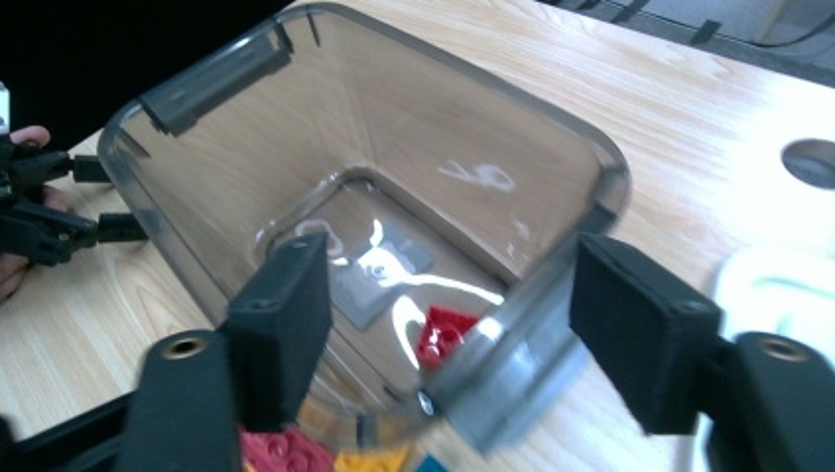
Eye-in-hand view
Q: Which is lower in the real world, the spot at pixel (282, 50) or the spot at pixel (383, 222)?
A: The spot at pixel (383, 222)
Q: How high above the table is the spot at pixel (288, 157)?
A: 3.6 cm
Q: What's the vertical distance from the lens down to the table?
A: 26.4 cm
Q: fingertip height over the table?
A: 16.6 cm
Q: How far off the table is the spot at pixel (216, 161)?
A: 7.1 cm
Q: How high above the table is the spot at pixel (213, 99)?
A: 10.8 cm
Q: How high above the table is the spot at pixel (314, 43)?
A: 10.7 cm
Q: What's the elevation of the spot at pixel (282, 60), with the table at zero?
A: 10.5 cm
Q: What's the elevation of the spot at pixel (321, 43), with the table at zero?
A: 10.5 cm
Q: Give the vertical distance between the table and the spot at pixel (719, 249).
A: 0.0 cm
